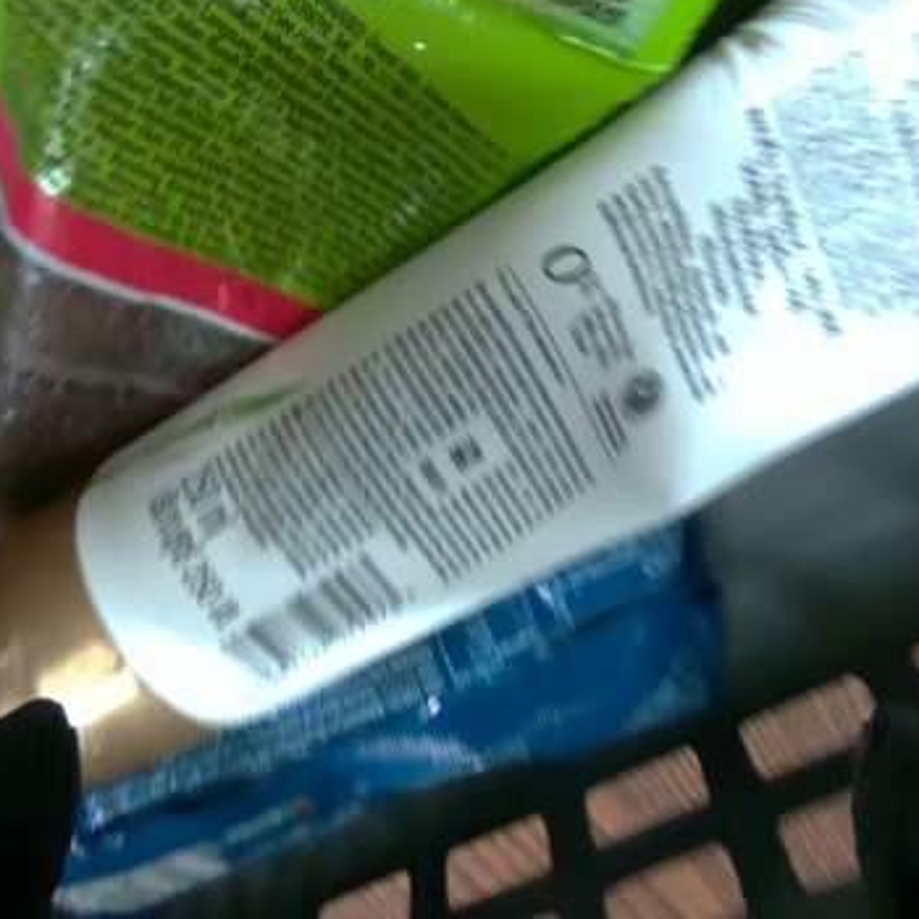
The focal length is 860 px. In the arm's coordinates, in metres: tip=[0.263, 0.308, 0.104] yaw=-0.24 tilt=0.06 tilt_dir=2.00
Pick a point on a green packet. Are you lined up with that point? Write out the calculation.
Green packet: at (24, 185)
Spot straight below the gripper: (455, 582)
Error right in the picture ≈ -0.053 m
Error up in the picture ≈ 0.057 m
Picture right, in the arm's axes = (cos(yaw), sin(yaw)) = (cos(-0.24), sin(-0.24)) = (0.971, -0.238)
Picture up, in the arm's axes = (-sin(yaw), cos(yaw)) = (0.238, 0.971)
Move = error right × picture right + error up × picture up = -0.053 × (0.971, -0.238) + 0.057 × (0.238, 0.971) = (-0.038, 0.068) m
Target = tip + move = (0.263, 0.308) + (-0.038, 0.068) = (0.225, 0.376) m
Distance to move = √((-0.038)² + 0.068²) = 0.078 m
Lined up (within 0.02 m)? 0.078 ≥ 0.02, so no
